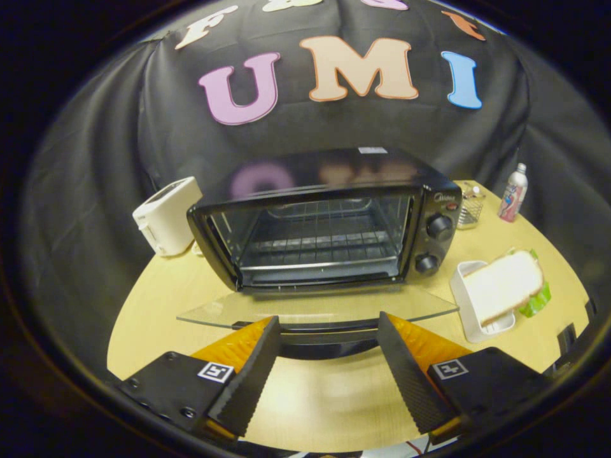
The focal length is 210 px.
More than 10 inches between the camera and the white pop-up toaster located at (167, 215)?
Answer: Yep
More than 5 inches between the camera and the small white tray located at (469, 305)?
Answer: Yep
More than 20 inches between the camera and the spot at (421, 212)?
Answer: Nope
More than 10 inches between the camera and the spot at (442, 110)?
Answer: Yep
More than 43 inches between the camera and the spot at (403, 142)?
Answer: Nope
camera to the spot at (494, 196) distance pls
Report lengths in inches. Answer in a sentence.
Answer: Relative to the camera, the spot at (494, 196) sits at a depth of 19.5 inches.
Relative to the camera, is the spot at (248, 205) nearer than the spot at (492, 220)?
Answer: Yep
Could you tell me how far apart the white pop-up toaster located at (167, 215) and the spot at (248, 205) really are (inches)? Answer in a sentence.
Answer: distance from the white pop-up toaster located at (167, 215) to the spot at (248, 205) is roughly 13.8 inches
